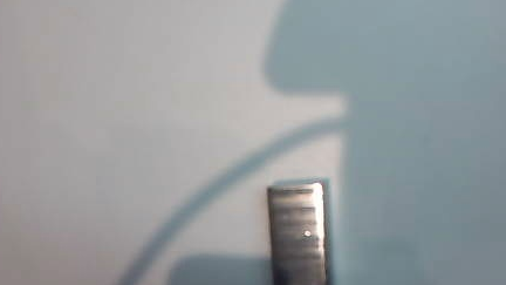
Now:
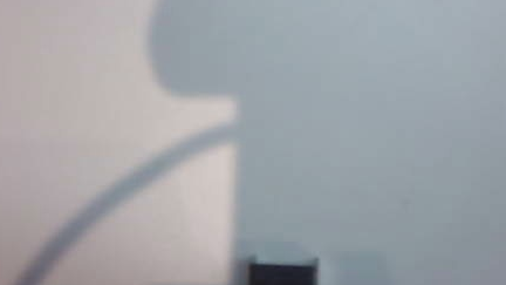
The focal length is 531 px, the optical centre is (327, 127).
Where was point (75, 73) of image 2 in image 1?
[167, 48]
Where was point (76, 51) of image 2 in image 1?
[168, 31]
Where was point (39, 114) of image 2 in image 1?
[140, 81]
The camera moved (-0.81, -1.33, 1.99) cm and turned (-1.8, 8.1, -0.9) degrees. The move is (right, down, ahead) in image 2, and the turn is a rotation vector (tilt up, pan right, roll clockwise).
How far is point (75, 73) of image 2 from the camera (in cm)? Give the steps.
In image 1: (167, 48)
Lens distortion: small
Without the rotation = (167, 48) rotated by (1.8, -8.1, 0.9) degrees = (81, 23)
Disparity in y = 23 − 73 = -50 px
Pixels from centre = 23 − 127 = -104 px
Depth = (focal length × move down − pixels from centre × move ahead) ÷ disparity = (531 × (-1.33) − (-104) × 1.99) ÷ (-50) = (-706.23 − (-206.96)) ÷ (-50) = -499.27 ÷ (-50) = 10.0 cm
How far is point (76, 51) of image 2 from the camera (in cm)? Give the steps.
In image 1: (168, 31)
Lens distortion: small
Without the rotation = (168, 31) rotated by (1.8, -8.1, 0.9) degrees = (82, 5)
Disparity in y = 5 − 51 = -46 px
Pixels from centre = 5 − 127 = -122 px
Depth = (focal length × move down − pixels from centre × move ahead) ÷ disparity = (531 × (-1.33) − (-122) × 1.99) ÷ (-46) = (-706.23 − (-242.78)) ÷ (-46) = -463.45 ÷ (-46) = 10.1 cm
